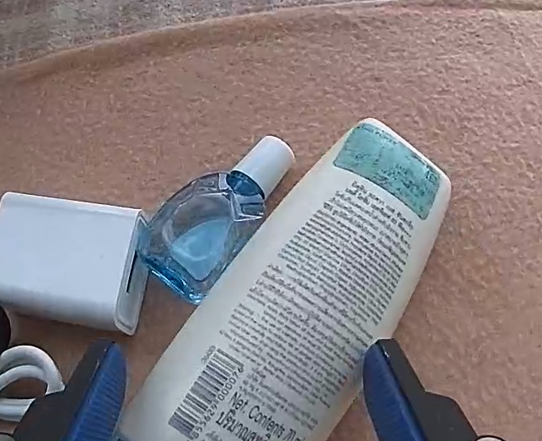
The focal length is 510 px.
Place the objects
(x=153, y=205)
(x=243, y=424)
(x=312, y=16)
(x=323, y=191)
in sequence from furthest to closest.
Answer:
1. (x=312, y=16)
2. (x=153, y=205)
3. (x=323, y=191)
4. (x=243, y=424)

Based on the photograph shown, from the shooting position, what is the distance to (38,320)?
0.148 meters

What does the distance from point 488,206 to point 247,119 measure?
8.7cm

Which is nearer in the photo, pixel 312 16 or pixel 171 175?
pixel 171 175

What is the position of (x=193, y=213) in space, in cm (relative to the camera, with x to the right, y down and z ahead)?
(-2.2, -0.2, 14.5)

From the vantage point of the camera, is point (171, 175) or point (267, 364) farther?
point (171, 175)

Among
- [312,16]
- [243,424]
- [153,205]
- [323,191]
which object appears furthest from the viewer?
[312,16]

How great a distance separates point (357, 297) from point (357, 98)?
8.2 centimetres

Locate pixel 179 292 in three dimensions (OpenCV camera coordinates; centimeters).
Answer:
(-2.6, 2.0, 14.1)

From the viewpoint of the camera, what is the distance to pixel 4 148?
6.78 inches

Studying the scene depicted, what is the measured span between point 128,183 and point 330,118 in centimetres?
7.2

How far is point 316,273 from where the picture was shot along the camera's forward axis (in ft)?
0.397

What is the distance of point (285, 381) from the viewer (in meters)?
0.112

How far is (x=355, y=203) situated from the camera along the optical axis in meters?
0.129

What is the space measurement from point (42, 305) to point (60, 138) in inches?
2.76

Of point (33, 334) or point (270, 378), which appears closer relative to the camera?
point (270, 378)

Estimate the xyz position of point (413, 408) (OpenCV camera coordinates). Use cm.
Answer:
(2.7, 3.6, 8.9)

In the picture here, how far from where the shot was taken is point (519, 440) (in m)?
0.130

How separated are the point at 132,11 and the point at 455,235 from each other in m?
0.156

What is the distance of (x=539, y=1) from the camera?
190mm

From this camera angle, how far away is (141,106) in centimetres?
17.6

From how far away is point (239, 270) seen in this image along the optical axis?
12.4 cm

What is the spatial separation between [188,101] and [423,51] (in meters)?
0.091
